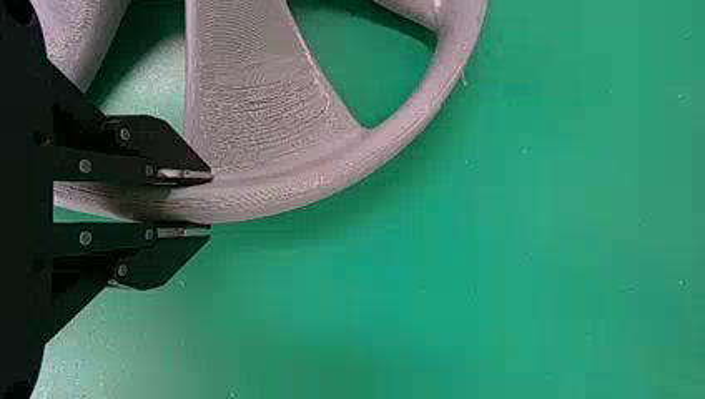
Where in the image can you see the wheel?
(333, 170)

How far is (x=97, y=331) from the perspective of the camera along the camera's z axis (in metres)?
0.253
